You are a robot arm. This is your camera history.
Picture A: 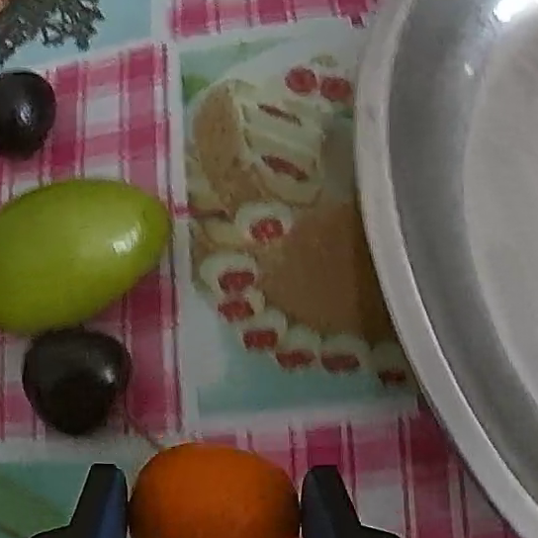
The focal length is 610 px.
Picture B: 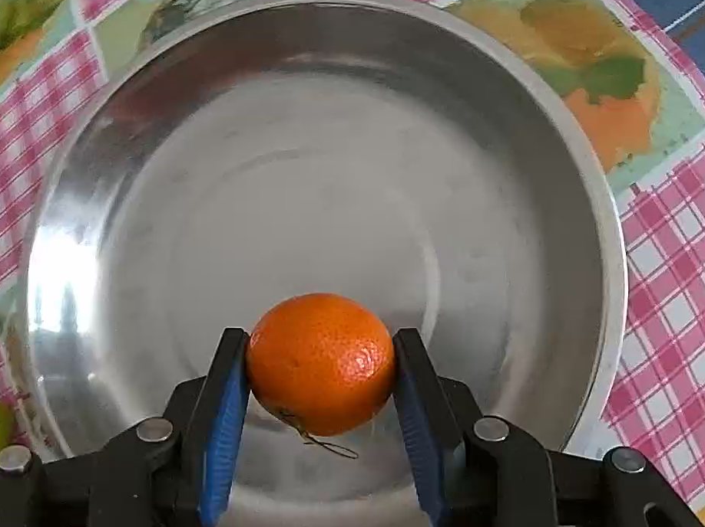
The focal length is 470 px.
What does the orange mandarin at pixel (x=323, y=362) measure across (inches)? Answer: 1.4
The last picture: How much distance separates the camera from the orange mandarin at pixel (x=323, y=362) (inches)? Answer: 3.9
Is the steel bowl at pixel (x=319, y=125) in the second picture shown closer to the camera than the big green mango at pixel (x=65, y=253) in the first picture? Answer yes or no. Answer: No.
